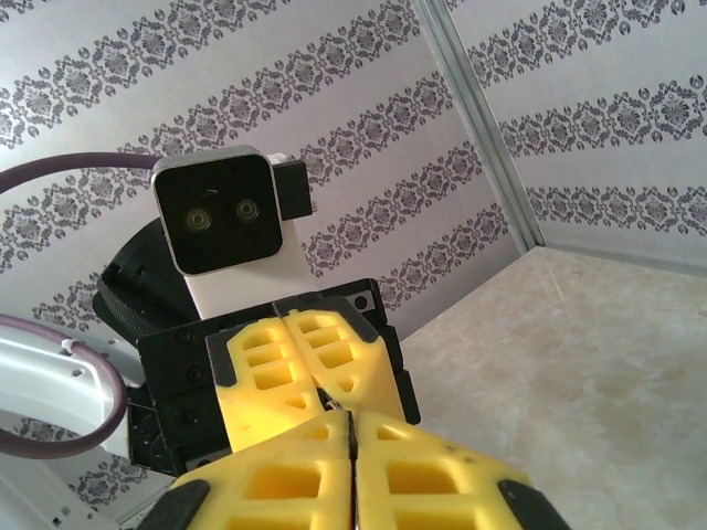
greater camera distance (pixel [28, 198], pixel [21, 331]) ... pixel [28, 198]
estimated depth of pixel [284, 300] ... 17.0 cm
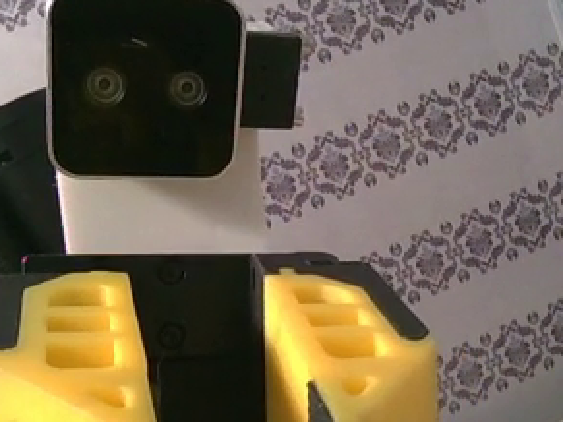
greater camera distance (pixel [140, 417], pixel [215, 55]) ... pixel [215, 55]
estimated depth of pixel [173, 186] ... 18.8 cm
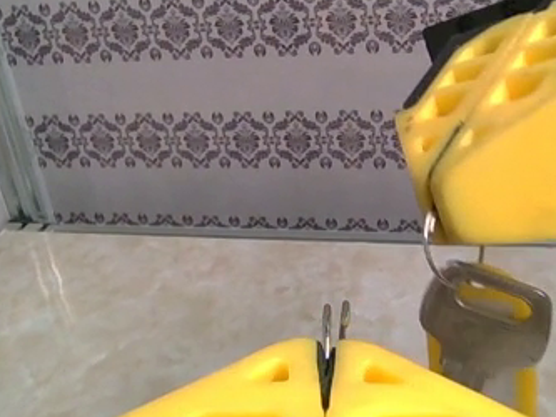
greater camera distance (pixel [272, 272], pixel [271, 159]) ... pixel [271, 159]
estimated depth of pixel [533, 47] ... 13.7 cm
